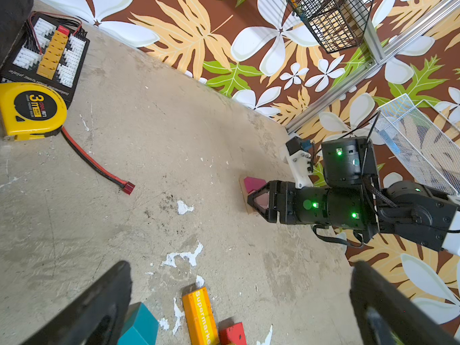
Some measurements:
Q1. Is the hand placed to the left of the yellow tape measure? Answer yes or no.
A1. no

Q2. With respect to the yellow tape measure, is the orange block @ <203, 332> on the right or the left as seen in the photo?
A2. right

Q3. Toward the orange block @ <203, 332> in the image: is the yellow tape measure moved up or down?
A3. down

